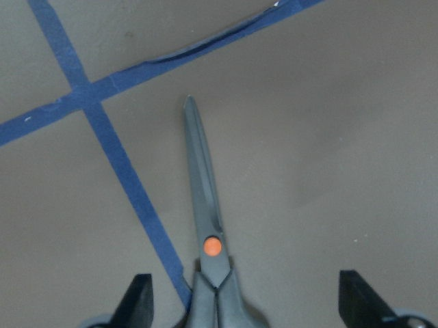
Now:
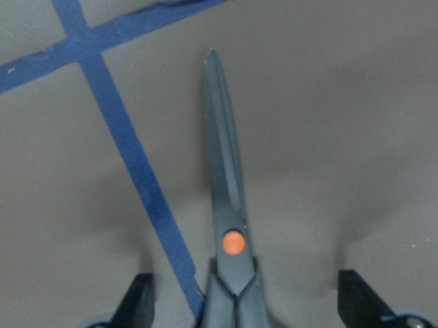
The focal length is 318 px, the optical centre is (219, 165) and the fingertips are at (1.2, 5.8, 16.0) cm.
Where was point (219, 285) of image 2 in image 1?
[203, 280]
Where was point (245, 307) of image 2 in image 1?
[224, 296]
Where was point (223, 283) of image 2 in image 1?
[206, 278]
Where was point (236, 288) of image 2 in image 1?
[216, 282]
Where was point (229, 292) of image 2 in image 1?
[211, 285]
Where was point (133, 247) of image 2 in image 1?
[132, 253]
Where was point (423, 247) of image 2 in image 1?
[364, 241]
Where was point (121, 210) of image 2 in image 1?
[121, 225]
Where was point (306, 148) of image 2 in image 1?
[269, 169]
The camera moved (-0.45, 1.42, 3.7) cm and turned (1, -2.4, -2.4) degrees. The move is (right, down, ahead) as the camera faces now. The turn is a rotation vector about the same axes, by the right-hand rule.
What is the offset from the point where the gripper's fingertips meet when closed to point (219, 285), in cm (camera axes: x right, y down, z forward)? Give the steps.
Match in image 1: (203, 280)
Lens distortion: small
Without the rotation = (203, 280) rotated by (-1, 2.4, 2.4) degrees = (211, 286)
Shift in x = 211 − 219 = -8 px, too small to triangulate
Depth ≈ 14.2 cm
Right of the camera = (x − centre x) × depth / focal length = (219 − 219) × 14.2 / 318 = 0.0 cm
Down from the camera = (y − centre y) × depth / focal length = (285 − 165) × 14.2 / 318 = 5.4 cm
Offset = (right, down, depth) − fingertips = (0.0, 5.4, 14.2) − (1.2, 5.8, 16.0) = (-1.2, -0.4, -1.8) cm
Between the fingers? yes
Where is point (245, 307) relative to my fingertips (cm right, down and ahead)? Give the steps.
Match in image 1: (224, 296)
Lens distortion: small
Without the rotation = (224, 296) rotated by (-1, 2.4, 2.4) degrees = (232, 303)
Shift in x = 232 − 245 = -13 px
Pixels from centre = 232 − 219 = 13 px
Depth = (focal length × move right − pixels from centre × move ahead) / shift = (318 × (-0.45) − 13 × 3.7) / (-13) = (-143.1 − 48.1) / (-13) = -191.2 / (-13) = 14.7 cm
Right of the camera = (x − centre x) × depth / focal length = (245 − 219) × 14.7 / 318 = 1.2 cm
Down from the camera = (y − centre y) × depth / focal length = (307 − 165) × 14.7 / 318 = 6.6 cm
Offset = (right, down, depth) − fingertips = (1.2, 6.6, 14.7) − (1.2, 5.8, 16.0) = (0.0, 0.8, -1.3) cm
Between the fingers? yes
